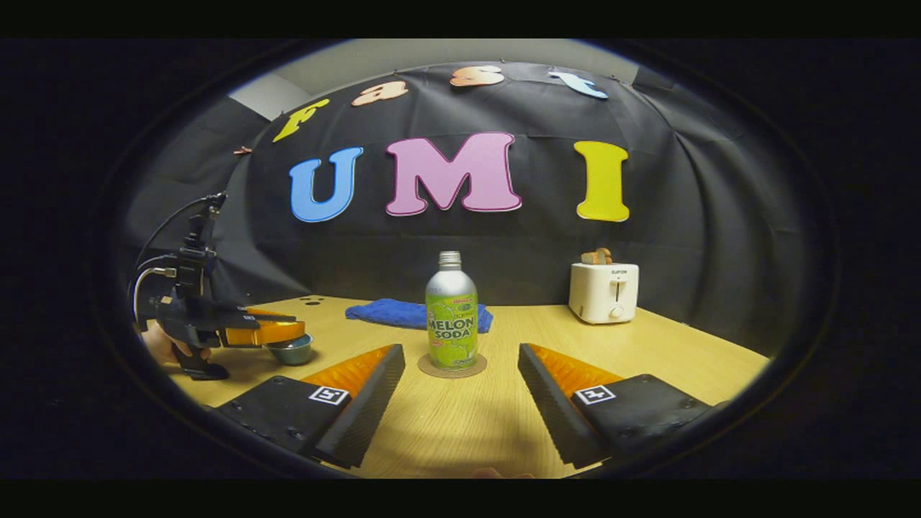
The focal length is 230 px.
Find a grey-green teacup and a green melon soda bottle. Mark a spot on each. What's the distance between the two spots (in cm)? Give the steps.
Grey-green teacup: at (291, 352), depth ≈ 23.4 cm
Green melon soda bottle: at (451, 320), depth ≈ 28.2 cm
Offset across the image ≈ 23.5 cm
Depth offset = 28.2 − 23.4 = 4.8 cm
Total distance = √(offset across the image² + depth offset²) = √(23.5² + 4.8²) = 24.0 cm
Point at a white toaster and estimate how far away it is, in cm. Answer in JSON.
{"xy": [603, 291], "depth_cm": 45.1}
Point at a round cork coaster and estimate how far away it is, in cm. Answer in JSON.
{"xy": [452, 373], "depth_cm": 28.9}
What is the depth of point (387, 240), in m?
0.666
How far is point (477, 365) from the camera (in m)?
0.313
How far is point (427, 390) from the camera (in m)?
0.248
